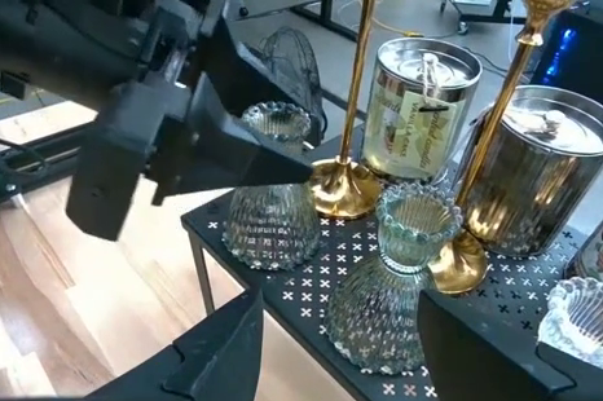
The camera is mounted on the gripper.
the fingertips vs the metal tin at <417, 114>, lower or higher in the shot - lower
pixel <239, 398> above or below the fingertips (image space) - below
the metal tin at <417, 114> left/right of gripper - right
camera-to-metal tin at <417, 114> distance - 27.7 centimetres
